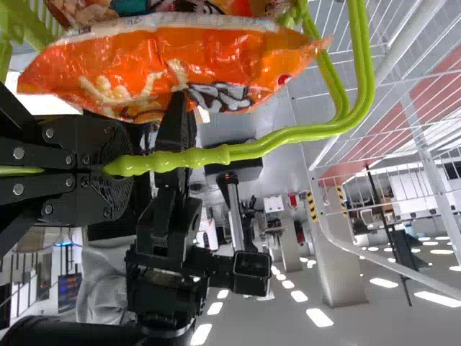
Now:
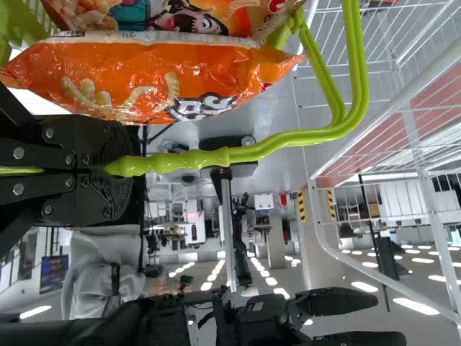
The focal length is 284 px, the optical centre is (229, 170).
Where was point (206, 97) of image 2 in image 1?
moved
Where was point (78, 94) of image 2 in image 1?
moved
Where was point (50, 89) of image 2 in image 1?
moved
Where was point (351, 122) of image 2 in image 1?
moved
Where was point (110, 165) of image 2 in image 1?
on the gripper
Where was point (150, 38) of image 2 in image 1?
moved
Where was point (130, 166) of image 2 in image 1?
moved
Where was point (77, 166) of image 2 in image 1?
on the gripper
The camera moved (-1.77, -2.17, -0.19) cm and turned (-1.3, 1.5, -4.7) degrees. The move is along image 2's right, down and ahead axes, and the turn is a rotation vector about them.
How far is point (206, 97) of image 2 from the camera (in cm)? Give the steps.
In image 1: it moved, so can't triangulate
Estimated depth: about 22.7 cm
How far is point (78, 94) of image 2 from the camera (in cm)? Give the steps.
In image 1: it moved, so can't triangulate
Estimated depth: about 21.2 cm
